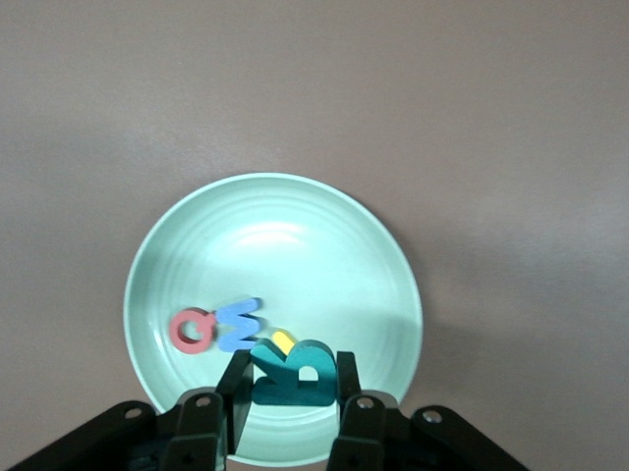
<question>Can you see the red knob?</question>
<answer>no</answer>
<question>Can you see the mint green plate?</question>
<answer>yes</answer>
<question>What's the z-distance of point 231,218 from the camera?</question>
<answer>26.6cm</answer>
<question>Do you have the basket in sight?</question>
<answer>no</answer>
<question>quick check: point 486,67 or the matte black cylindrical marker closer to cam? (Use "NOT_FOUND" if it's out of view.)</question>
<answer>NOT_FOUND</answer>
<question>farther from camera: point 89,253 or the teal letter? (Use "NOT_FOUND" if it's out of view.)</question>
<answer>point 89,253</answer>
